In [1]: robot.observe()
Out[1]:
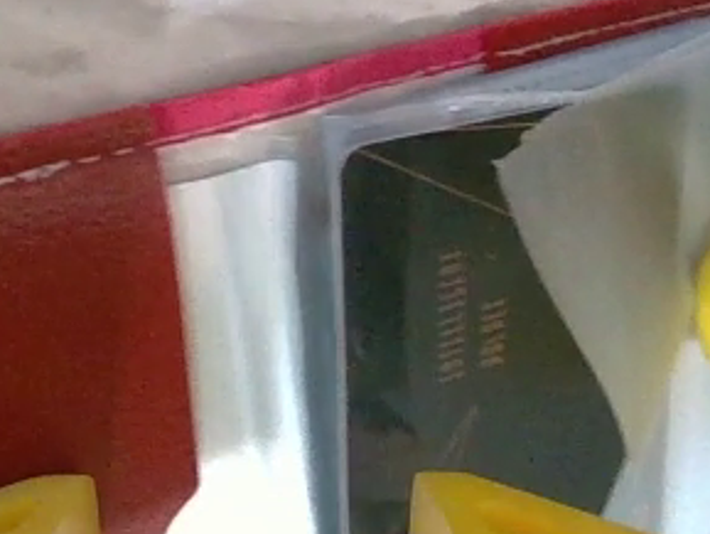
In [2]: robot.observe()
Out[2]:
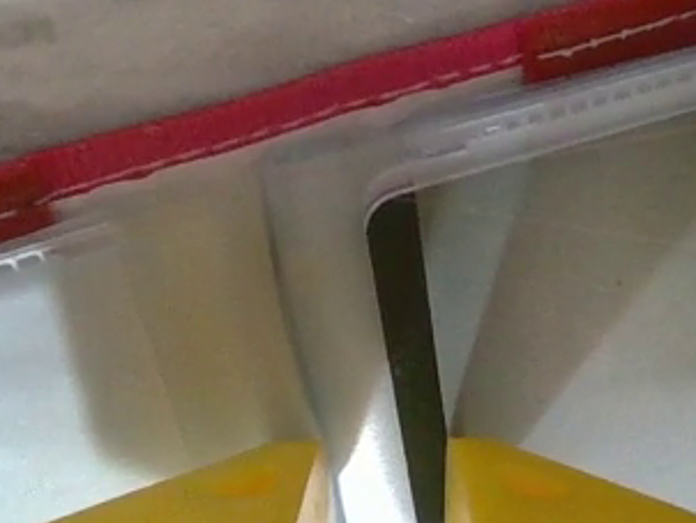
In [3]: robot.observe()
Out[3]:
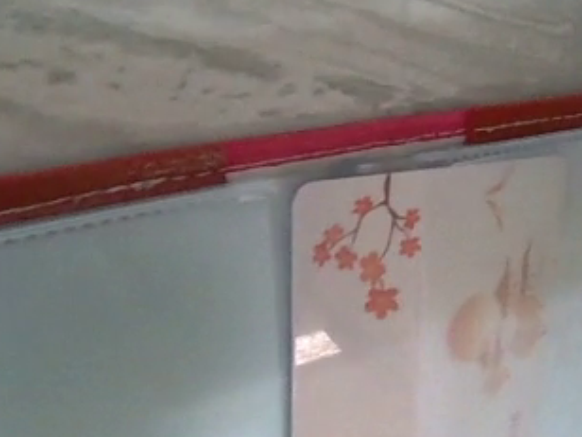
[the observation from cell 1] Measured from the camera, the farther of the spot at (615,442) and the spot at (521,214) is the spot at (615,442).
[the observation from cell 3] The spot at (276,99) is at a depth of 10.5 centimeters.
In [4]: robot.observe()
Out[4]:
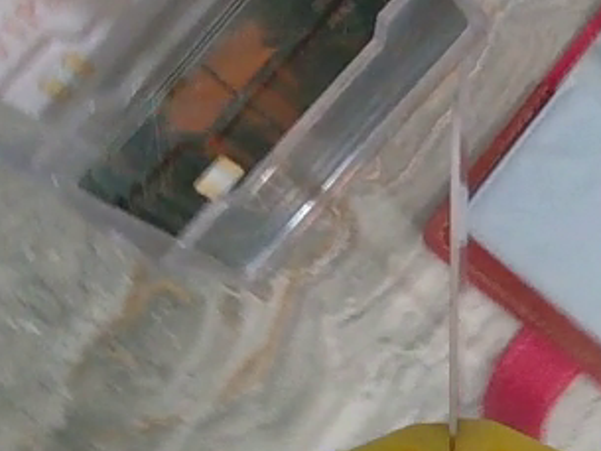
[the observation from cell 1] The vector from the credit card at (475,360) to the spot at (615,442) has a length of 3.2 centimeters.
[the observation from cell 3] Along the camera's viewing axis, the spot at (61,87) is 9.1 centimeters out.
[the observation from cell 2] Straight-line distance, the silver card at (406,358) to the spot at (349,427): 0.9 centimeters.
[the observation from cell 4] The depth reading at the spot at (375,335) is 22.8 centimeters.
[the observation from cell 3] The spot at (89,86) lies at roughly 9.3 centimeters from the camera.
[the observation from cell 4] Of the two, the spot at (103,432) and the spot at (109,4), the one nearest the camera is the spot at (109,4).
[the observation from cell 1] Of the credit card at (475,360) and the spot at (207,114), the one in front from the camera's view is the spot at (207,114).
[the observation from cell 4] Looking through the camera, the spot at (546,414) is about 21.9 centimeters away.
